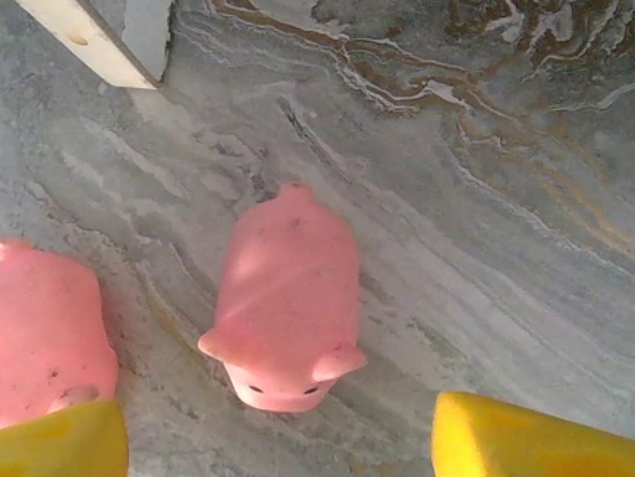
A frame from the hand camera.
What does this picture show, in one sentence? A gripper with yellow fingers is open above a grey marbled surface with two pink toy pigs on it.
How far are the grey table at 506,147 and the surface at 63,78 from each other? 11.1 centimetres
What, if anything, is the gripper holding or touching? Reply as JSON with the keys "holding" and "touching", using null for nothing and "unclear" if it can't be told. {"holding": null, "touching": "unclear"}
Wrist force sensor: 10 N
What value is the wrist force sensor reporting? 10 N
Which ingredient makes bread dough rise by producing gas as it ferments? Yeast
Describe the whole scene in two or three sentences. Two pink toy pigs lie on a grey, marble-patterned surface with white and brown veins. One is near the middle and the other is partly cut off at the left edge. Two yellow gripper fingers show at the bottom corners, and a pale, angular object is partly visible at the top left.
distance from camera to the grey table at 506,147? 14.0 centimetres
